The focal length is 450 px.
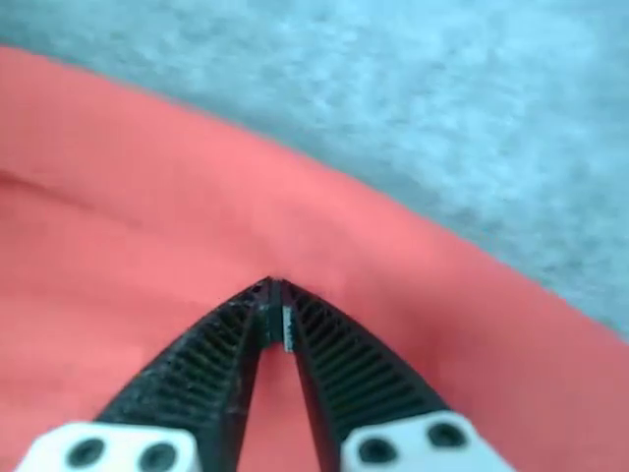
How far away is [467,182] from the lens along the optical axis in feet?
0.364

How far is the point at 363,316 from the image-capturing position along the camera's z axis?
0.398ft

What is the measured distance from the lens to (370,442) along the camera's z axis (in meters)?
0.076

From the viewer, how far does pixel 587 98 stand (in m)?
0.104

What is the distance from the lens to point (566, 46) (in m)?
0.101

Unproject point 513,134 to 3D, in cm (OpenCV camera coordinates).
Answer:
(4.9, -2.3, 10.7)

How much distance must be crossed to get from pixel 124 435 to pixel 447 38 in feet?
0.336

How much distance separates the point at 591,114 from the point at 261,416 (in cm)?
11.6

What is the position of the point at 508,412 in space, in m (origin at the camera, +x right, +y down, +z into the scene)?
(0.054, 0.050, 0.122)

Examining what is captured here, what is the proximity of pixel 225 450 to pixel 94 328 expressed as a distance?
58 millimetres

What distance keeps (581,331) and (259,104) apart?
10.0 cm

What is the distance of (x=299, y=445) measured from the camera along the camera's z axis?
0.431ft

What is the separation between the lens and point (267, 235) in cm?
11.7

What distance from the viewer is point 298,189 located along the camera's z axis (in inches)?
4.38

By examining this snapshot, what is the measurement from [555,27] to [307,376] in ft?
0.312

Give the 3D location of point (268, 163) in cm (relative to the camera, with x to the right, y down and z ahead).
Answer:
(-1.0, -1.6, 11.0)

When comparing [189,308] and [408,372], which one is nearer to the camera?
[408,372]

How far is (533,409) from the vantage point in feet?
0.397

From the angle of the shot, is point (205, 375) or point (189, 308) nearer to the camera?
point (205, 375)

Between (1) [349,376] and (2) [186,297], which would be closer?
(1) [349,376]

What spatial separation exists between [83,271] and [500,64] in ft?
0.378
